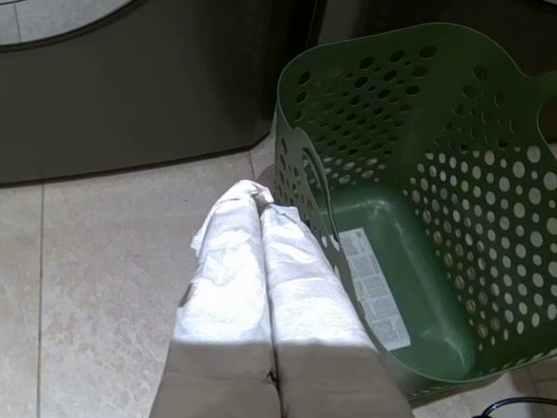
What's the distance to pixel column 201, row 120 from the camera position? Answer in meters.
0.842

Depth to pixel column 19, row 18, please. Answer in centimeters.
61.9

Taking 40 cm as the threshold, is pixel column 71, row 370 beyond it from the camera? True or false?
True.

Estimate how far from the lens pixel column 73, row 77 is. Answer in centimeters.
70.7

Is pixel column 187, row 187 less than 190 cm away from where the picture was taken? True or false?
True.

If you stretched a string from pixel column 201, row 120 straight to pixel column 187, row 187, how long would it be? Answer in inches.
4.8

